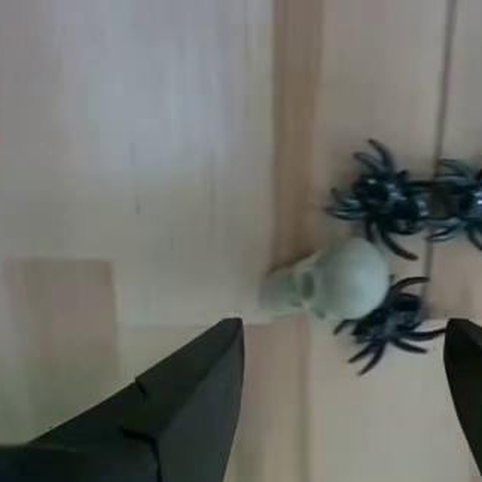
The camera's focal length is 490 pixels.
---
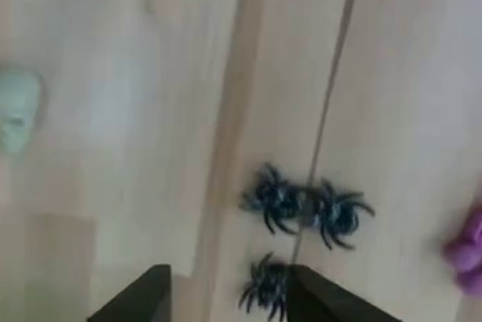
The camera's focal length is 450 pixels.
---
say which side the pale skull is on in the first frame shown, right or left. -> right
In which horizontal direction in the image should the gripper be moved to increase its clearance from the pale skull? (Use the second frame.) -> right
